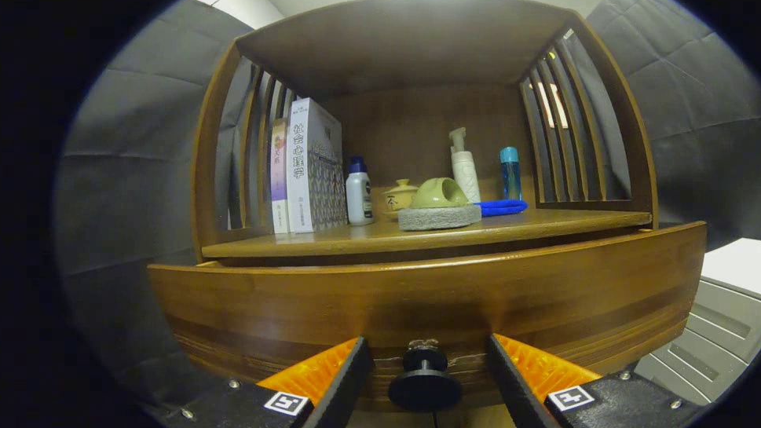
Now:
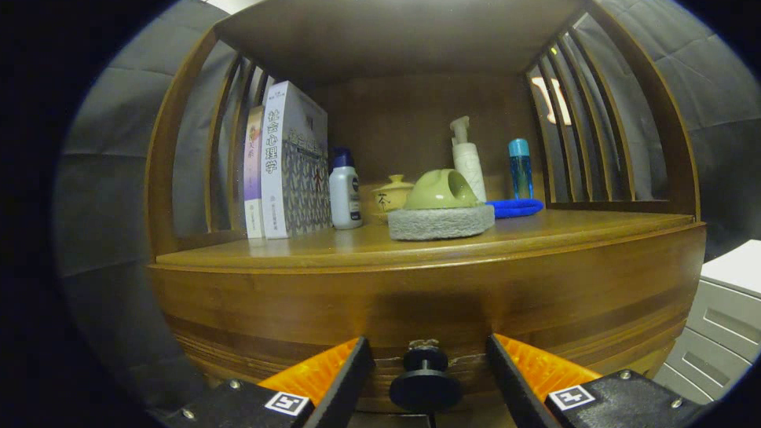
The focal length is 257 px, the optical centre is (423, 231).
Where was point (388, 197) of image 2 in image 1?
[396, 198]
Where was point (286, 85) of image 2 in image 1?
[307, 101]
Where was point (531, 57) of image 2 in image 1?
[522, 70]
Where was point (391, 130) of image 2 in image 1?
[398, 139]
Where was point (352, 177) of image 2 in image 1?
[365, 181]
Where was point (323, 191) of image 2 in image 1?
[339, 193]
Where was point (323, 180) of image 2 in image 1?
[339, 183]
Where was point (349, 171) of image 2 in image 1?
[362, 176]
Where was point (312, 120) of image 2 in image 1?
[330, 131]
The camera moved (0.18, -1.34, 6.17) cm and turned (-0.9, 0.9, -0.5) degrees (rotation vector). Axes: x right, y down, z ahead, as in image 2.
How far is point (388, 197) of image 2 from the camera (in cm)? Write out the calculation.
In image 1: (396, 198)
Lens distortion: small
Without the rotation = (396, 198) rotated by (0.9, -0.9, 0.5) degrees = (392, 194)
Parallax in x = 392 - 388 = 4 px, too small to triangulate
Depth by eye ≈ 40.3 cm
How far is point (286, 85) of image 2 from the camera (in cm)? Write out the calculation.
In image 1: (307, 101)
Lens distortion: too large to triangulate
Depth by eye ≈ 27.8 cm
